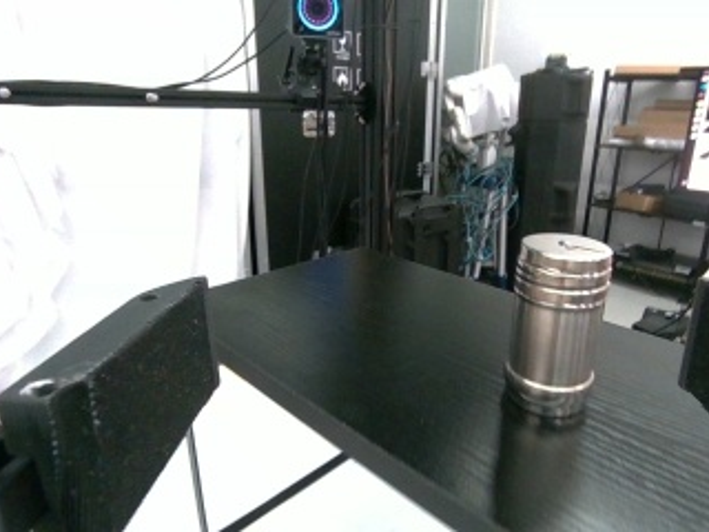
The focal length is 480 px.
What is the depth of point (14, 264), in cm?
141.7
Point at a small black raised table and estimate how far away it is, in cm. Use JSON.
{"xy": [377, 333], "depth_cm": 30.4}
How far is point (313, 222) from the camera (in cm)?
220.1
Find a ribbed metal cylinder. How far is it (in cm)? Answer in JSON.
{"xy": [557, 326], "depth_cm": 21.2}
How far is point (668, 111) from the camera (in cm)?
272.1
